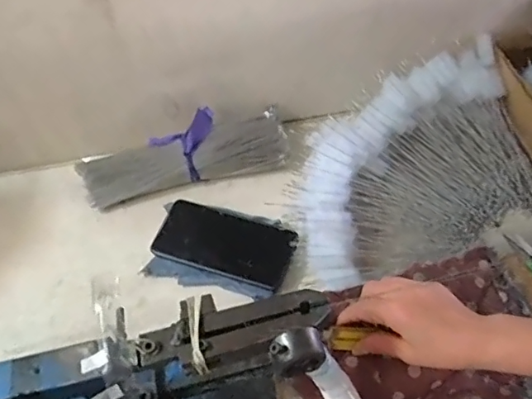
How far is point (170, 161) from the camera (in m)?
0.605
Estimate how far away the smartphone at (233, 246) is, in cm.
58.6
